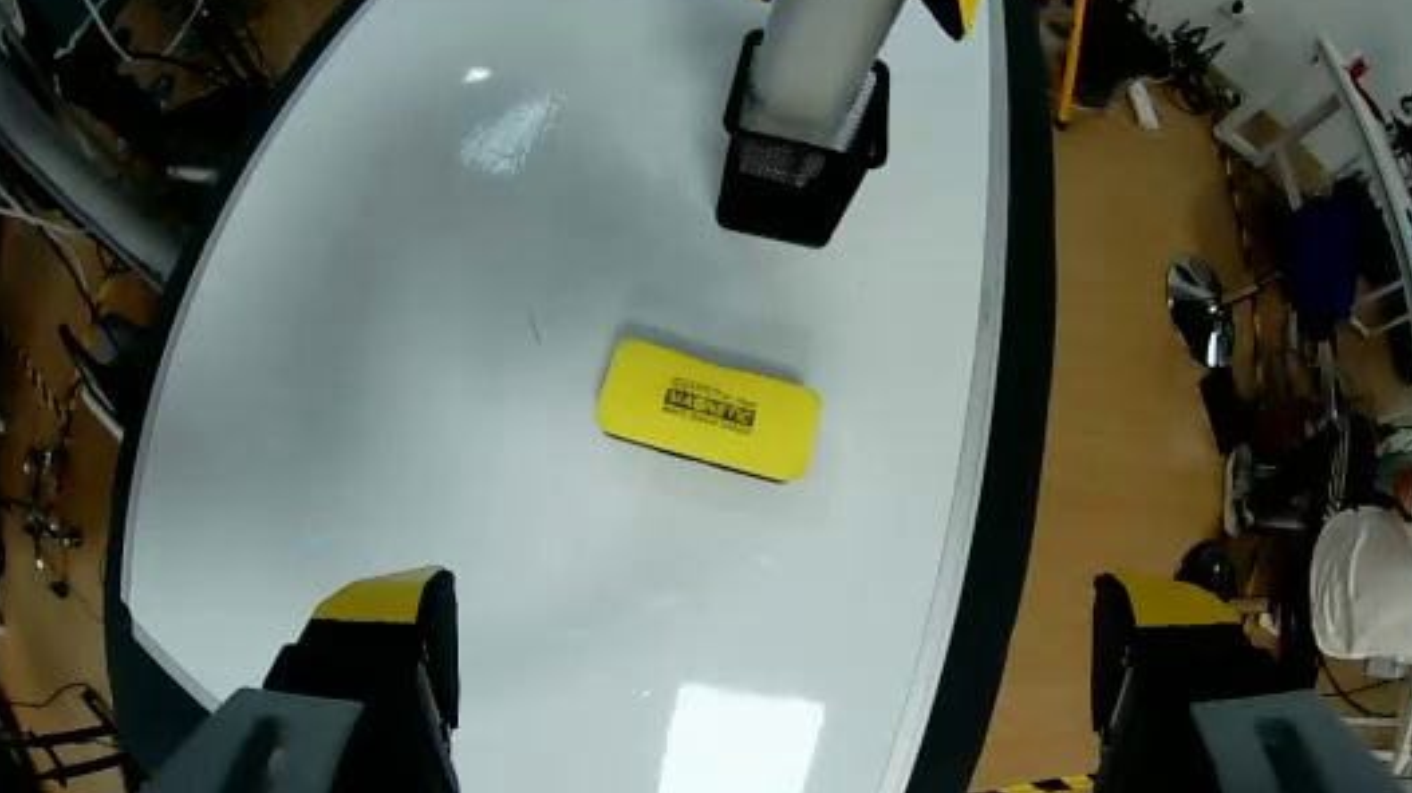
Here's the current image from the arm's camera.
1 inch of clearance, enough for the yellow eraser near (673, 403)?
No.
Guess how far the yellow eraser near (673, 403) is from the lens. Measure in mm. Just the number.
275
